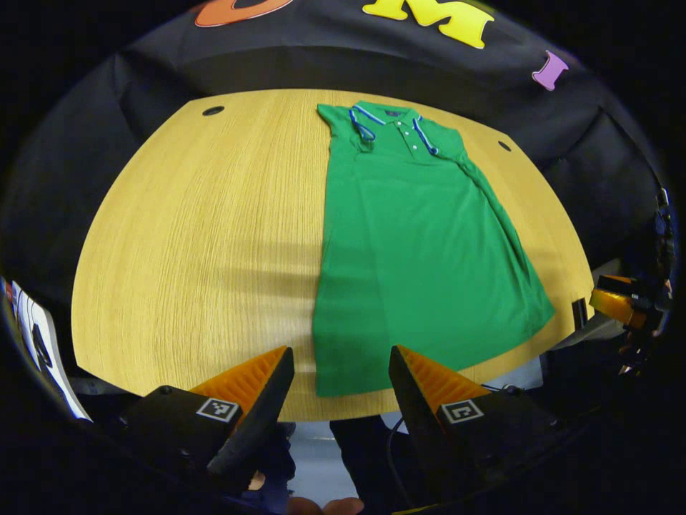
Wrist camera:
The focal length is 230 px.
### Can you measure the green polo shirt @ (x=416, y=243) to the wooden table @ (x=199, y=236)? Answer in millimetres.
258mm

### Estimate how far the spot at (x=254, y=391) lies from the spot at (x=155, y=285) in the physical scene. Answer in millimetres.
205mm

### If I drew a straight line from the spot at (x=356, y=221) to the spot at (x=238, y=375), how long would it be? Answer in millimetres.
217mm

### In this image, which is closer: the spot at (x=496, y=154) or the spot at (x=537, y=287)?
The spot at (x=537, y=287)

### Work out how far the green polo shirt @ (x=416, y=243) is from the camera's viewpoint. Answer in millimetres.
262mm

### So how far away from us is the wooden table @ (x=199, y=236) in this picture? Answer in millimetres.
229mm

